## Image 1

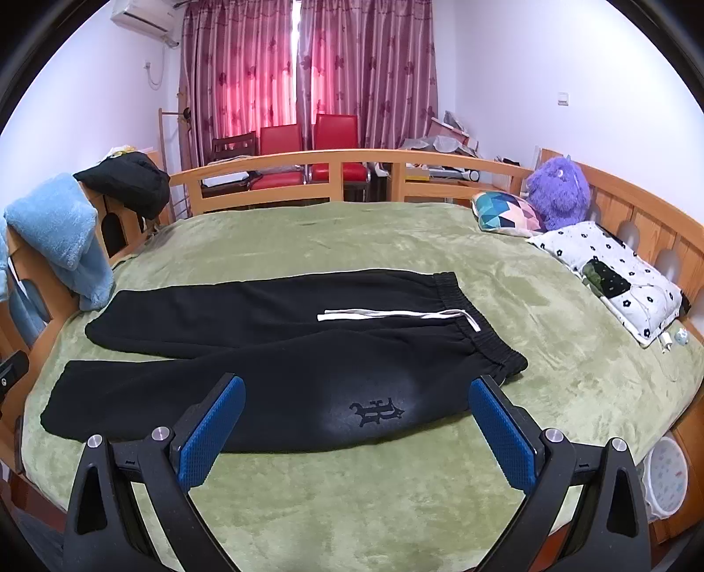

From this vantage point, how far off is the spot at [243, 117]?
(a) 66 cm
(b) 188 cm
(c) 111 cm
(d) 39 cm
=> (b) 188 cm
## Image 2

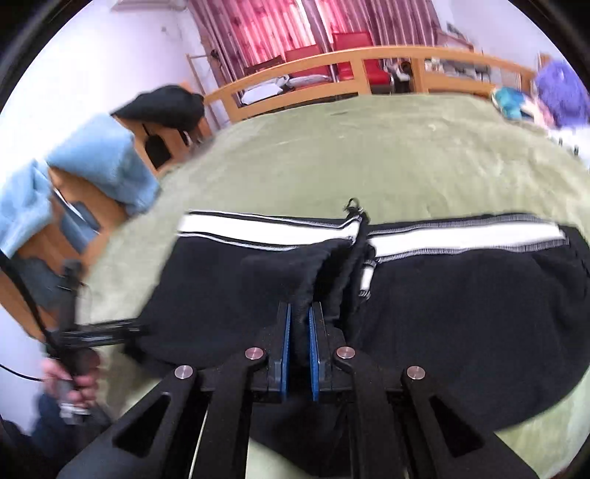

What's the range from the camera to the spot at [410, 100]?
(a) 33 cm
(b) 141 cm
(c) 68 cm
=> (c) 68 cm
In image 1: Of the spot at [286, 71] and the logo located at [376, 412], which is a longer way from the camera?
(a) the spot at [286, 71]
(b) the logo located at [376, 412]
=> (a) the spot at [286, 71]
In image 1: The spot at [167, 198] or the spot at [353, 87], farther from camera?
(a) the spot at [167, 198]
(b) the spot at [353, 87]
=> (b) the spot at [353, 87]
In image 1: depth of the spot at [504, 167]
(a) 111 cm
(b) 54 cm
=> (a) 111 cm
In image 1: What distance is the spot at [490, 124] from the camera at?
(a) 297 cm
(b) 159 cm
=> (b) 159 cm
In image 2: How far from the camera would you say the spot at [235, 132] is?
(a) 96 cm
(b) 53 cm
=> (a) 96 cm
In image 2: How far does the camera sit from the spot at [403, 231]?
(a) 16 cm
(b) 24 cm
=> (b) 24 cm
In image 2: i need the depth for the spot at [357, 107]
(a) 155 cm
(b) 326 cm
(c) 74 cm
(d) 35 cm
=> (c) 74 cm
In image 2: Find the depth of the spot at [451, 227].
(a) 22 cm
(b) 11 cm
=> (a) 22 cm
